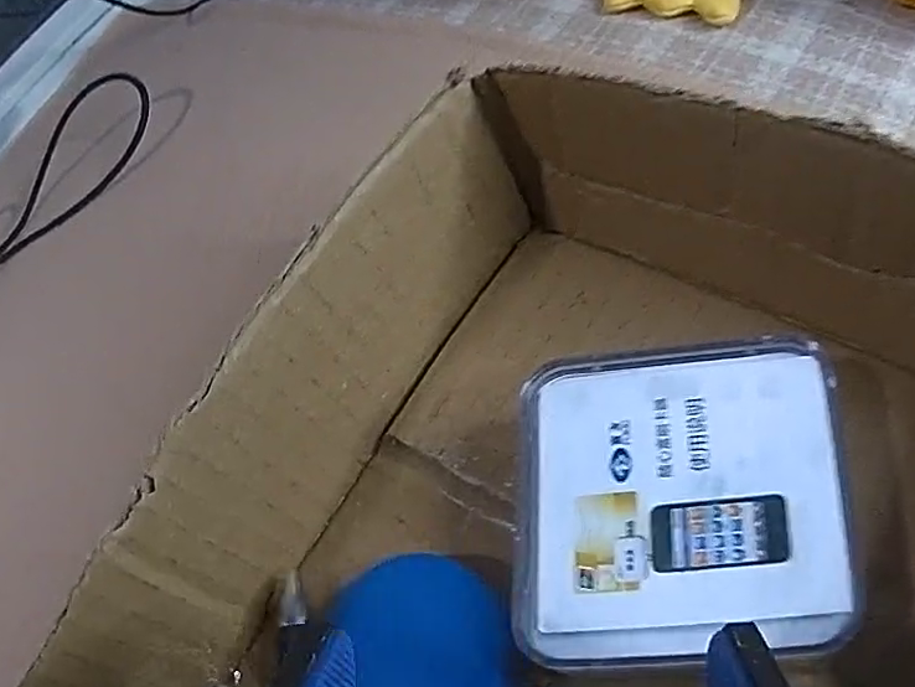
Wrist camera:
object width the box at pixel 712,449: 0.068 metres
